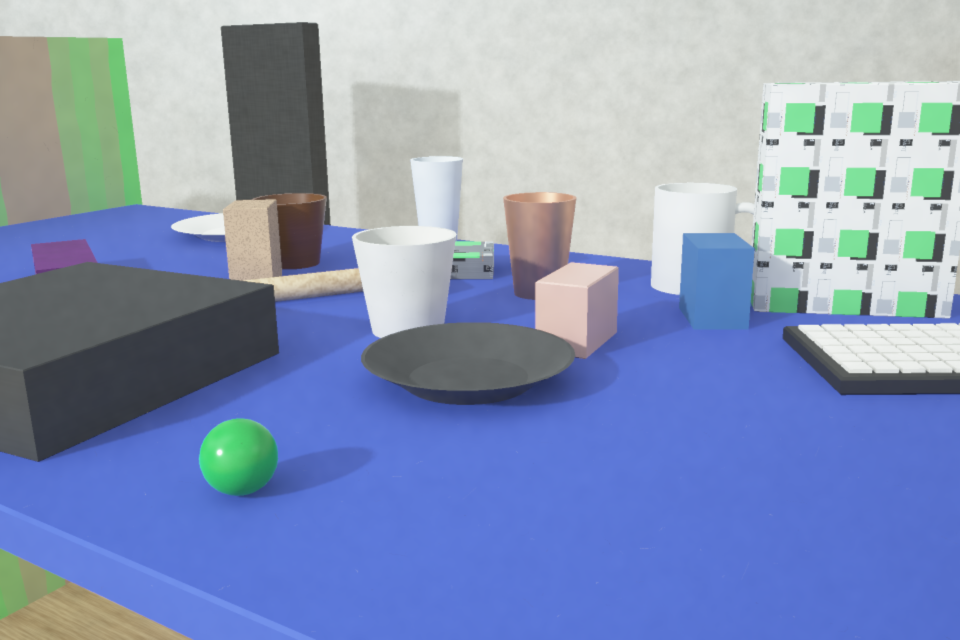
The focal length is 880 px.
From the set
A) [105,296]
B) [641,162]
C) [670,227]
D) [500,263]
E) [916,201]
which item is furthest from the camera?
[641,162]

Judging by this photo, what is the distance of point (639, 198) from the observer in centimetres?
326.5

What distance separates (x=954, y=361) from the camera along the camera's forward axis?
648 mm

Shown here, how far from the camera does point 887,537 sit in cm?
44.6

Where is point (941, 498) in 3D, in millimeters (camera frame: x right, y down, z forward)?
(252, 98, 484)

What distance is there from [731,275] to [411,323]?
0.929ft

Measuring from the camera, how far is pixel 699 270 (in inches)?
30.53

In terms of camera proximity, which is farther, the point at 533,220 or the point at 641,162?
the point at 641,162

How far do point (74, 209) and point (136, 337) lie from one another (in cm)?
97.3

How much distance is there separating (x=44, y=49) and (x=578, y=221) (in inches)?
86.37

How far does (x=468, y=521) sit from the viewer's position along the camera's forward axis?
0.467 metres

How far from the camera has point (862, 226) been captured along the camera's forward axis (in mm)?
804

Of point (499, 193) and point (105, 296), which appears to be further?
point (499, 193)

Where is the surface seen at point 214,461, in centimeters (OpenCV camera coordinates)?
(-14.3, 7.6, 47.7)

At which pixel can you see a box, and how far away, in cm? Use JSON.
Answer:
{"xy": [857, 199], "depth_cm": 79.8}

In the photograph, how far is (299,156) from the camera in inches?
92.02

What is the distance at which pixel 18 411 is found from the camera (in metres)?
0.538

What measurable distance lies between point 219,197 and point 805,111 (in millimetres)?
2868
